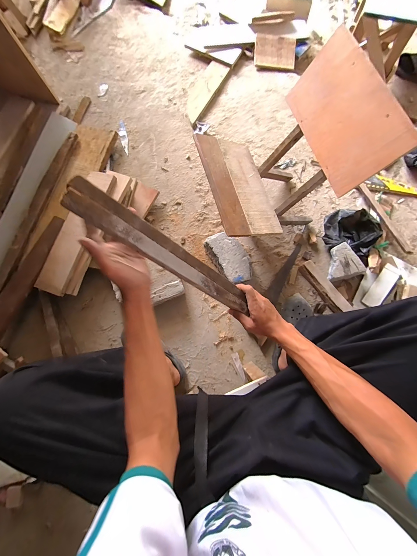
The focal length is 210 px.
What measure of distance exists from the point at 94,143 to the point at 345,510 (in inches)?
49.39

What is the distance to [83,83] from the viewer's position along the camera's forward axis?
1.02 meters

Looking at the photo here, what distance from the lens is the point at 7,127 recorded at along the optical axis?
907mm

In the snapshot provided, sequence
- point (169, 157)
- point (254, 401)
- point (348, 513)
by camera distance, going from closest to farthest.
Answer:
point (348, 513)
point (254, 401)
point (169, 157)

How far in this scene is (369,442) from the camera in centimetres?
30.0

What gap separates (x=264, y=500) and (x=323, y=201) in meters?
0.95

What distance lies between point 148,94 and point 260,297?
3.709 feet

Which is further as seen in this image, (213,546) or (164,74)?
(164,74)

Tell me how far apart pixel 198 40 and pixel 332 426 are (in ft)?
5.33

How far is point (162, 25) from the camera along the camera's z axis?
1096mm

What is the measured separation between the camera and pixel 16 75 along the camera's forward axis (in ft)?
2.81

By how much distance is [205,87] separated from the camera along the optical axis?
0.99m

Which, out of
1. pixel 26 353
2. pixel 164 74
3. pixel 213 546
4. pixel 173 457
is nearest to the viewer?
pixel 213 546

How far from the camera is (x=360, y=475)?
340 millimetres

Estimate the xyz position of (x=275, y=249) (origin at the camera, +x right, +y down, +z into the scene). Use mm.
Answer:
(268, -112, 837)

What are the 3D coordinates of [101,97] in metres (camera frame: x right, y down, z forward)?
(-0.509, -0.860, 1.000)

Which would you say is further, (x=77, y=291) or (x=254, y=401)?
(x=77, y=291)

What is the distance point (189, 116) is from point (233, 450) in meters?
1.21

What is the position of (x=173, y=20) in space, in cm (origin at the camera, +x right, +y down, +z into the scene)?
(-18.7, -137.4, 112.0)

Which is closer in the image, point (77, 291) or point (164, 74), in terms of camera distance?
point (77, 291)

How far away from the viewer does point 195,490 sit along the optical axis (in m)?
0.33

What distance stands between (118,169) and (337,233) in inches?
36.98

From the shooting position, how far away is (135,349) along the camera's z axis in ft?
1.12
